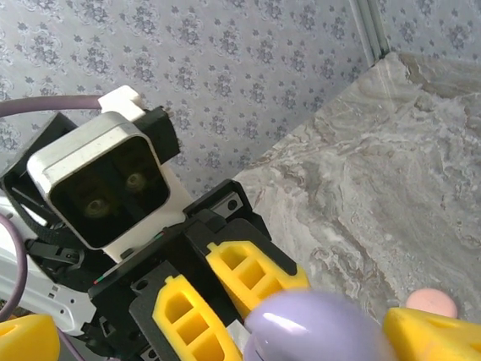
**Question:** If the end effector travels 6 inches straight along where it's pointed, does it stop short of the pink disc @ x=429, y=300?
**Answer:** yes

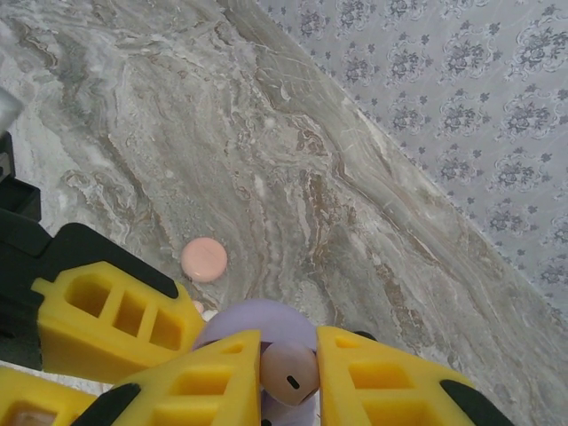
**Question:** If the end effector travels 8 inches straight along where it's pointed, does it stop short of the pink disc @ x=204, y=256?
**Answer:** yes

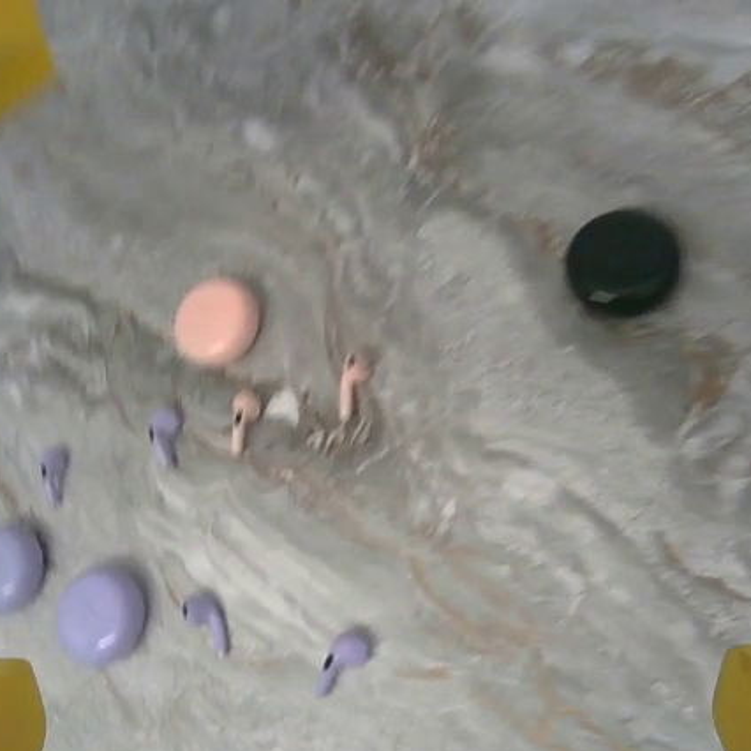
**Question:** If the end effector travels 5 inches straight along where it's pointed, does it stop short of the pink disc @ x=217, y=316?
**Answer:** yes

